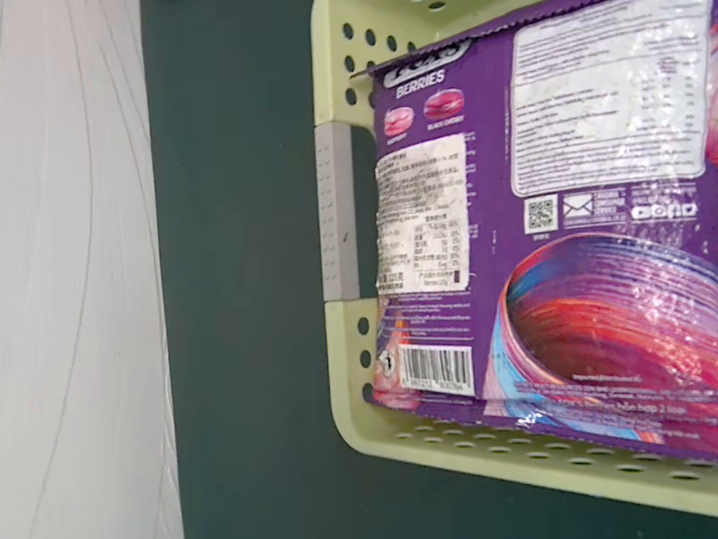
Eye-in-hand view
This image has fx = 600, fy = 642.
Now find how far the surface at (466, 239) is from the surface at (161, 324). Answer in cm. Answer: about 34.5 cm
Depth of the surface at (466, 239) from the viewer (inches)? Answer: about 10.6 in
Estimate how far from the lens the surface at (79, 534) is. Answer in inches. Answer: about 17.4 in
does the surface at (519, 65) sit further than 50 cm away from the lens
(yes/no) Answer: no
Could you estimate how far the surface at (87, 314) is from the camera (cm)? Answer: about 47.7 cm
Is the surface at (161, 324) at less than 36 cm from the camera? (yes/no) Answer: no
